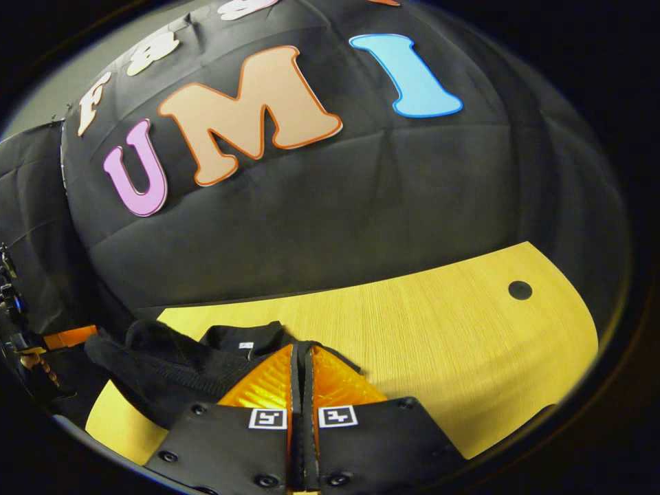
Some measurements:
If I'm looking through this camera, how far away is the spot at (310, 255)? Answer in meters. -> Roughly 0.526 m from the viewpoint.
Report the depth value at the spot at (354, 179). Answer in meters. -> It's about 0.442 m away.
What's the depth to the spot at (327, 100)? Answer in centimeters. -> Looks like 36.7 cm.
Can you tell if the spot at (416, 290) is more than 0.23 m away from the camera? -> yes
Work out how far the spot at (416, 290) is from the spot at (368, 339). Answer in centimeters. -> I'd say 14.9 cm.
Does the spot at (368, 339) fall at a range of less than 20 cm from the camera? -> no
